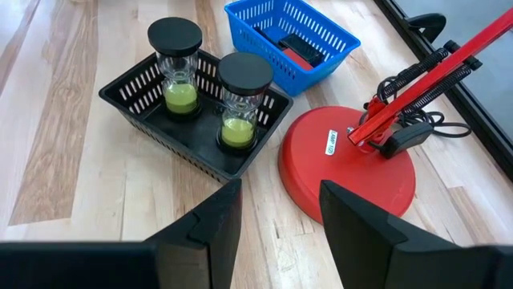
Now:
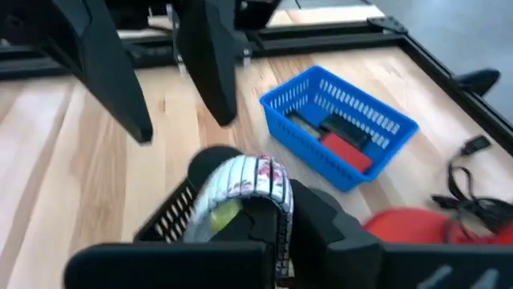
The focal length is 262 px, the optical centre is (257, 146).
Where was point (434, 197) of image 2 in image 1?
[364, 104]
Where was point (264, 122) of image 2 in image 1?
[229, 35]
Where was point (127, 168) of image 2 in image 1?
[97, 59]
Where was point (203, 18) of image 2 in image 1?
moved
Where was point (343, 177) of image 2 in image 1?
[292, 79]
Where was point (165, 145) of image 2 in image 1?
[136, 45]
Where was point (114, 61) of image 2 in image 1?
moved
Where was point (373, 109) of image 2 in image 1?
[327, 29]
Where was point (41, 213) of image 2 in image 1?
[13, 86]
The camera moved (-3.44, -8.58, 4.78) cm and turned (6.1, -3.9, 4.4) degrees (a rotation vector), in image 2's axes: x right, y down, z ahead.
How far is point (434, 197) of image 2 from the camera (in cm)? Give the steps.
Match in image 1: (364, 104)
Lens distortion: small
Without the rotation = (364, 104) rotated by (-6.1, 3.9, -4.4) degrees = (381, 123)
Shift in y = 123 - 197 = -74 px
Pixels from centre = 123 - 146 = -23 px
Depth = (focal length * move down - pixels from centre * move ahead) / shift = (262 * (-8.58) - (-23) * 4.78) / (-74) = (-2247.96 - (-109.94)) / (-74) = -2138.02 / (-74) = 28.9 cm
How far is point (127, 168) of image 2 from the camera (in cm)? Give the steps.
Match in image 1: (97, 59)
Lens distortion: small
Without the rotation = (97, 59) rotated by (-6.1, 3.9, -4.4) degrees = (120, 103)
Shift in y = 103 - 168 = -65 px
Pixels from centre = 103 - 146 = -43 px
Depth = (focal length * move down - pixels from centre * move ahead) / shift = (262 * (-8.58) - (-43) * 4.78) / (-65) = (-2247.96 - (-205.54)) / (-65) = -2042.42 / (-65) = 31.4 cm
